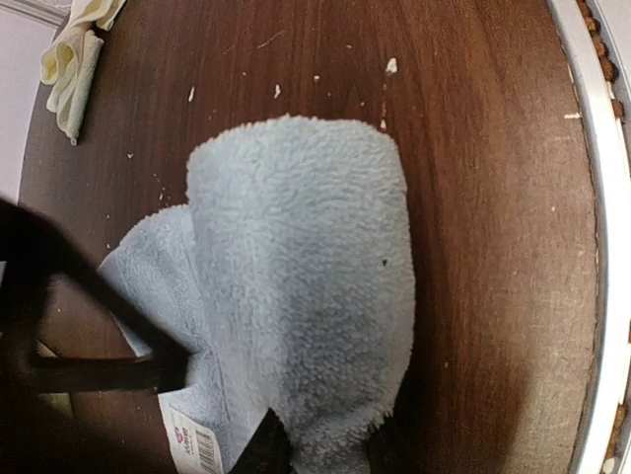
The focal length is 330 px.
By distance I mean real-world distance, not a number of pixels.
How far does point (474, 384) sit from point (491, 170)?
0.07 m

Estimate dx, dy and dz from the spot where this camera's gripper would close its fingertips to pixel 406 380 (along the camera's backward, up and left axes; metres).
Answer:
(-0.016, 0.006, -0.028)

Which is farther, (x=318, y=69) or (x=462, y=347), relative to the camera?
(x=318, y=69)

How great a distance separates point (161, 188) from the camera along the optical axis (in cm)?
17.5

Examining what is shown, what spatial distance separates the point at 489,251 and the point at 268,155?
0.242ft

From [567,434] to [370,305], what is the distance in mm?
90

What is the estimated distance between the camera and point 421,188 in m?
0.11

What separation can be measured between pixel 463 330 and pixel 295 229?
6.7 cm

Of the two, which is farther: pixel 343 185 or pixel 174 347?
pixel 174 347

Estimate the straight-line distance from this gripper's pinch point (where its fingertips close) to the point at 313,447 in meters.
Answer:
0.02

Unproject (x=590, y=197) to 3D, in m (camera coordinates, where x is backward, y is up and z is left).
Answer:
(-0.082, 0.016, -0.086)

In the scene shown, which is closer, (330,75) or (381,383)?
(381,383)

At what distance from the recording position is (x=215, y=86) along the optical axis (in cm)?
15.8

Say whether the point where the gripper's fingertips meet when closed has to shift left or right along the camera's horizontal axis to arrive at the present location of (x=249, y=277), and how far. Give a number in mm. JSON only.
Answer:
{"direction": "left", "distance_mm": 19}

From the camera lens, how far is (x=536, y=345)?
89mm

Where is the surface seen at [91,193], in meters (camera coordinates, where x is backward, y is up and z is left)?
(-0.225, 0.045, 0.192)

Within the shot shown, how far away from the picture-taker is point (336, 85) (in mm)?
125

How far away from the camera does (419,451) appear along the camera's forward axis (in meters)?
0.10

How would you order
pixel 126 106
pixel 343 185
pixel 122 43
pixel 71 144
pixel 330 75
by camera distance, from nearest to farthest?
pixel 343 185, pixel 330 75, pixel 126 106, pixel 122 43, pixel 71 144

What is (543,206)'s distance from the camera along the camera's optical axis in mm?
90

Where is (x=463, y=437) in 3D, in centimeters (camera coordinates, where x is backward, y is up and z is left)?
(-9.8, -6.8, -5.0)

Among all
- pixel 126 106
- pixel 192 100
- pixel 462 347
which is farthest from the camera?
pixel 126 106

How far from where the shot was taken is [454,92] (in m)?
0.10

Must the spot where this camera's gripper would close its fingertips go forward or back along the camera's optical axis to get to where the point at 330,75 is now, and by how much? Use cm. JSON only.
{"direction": "forward", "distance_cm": 3.3}

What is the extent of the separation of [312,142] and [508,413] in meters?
0.11

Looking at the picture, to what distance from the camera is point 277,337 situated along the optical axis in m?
0.07
